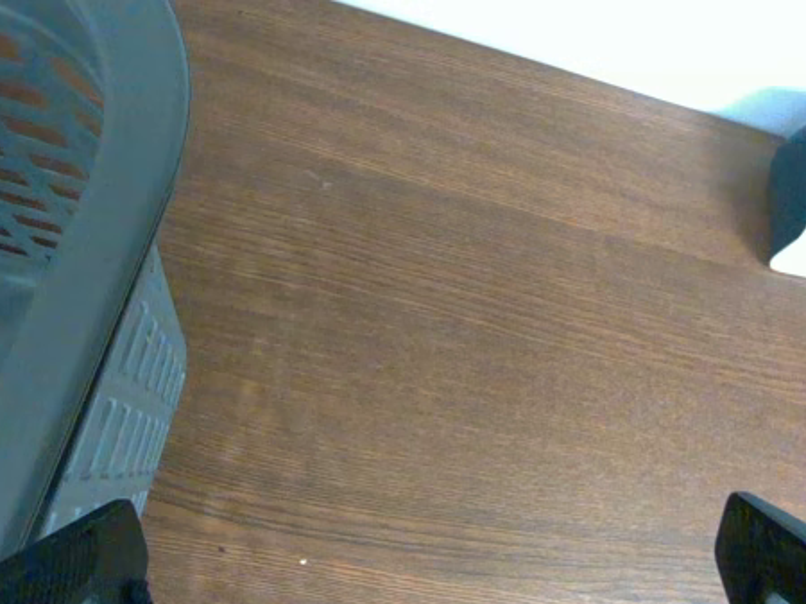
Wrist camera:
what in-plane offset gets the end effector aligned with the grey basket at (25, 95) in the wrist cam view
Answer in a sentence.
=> For a straight-on approach to the grey basket, shift the end effector 5.8 inches to the left and 2.2 inches up.
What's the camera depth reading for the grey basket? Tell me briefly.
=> The grey basket is at a depth of 8.2 inches.
